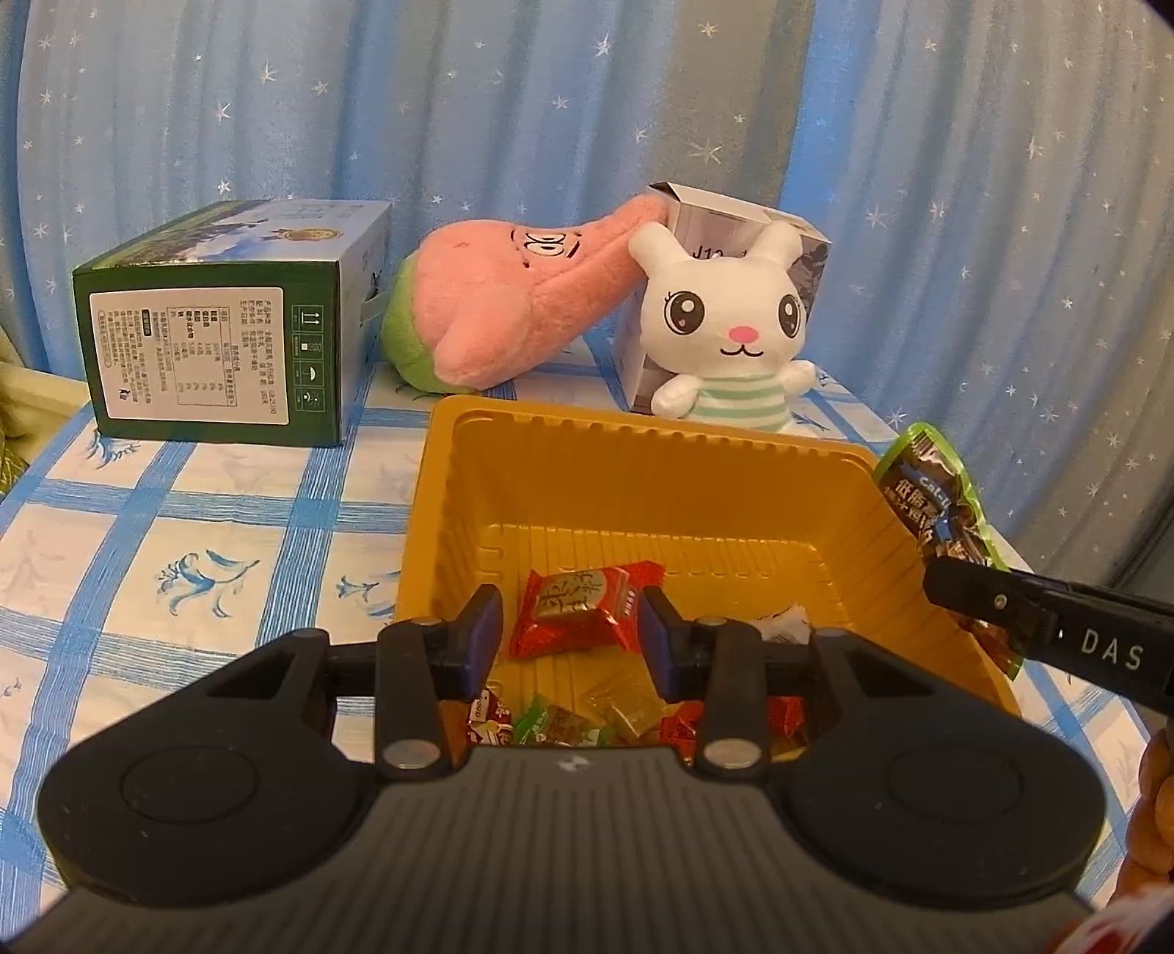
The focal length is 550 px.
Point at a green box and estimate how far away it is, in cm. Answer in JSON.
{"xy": [221, 326], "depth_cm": 27.9}
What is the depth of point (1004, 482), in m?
0.78
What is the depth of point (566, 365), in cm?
49.7
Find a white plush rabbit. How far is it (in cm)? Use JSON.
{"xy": [719, 323], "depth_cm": 34.0}
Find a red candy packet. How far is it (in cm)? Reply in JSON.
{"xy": [580, 607], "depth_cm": 23.0}
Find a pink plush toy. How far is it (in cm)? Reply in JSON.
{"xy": [486, 299], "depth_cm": 36.6}
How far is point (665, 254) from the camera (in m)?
0.36
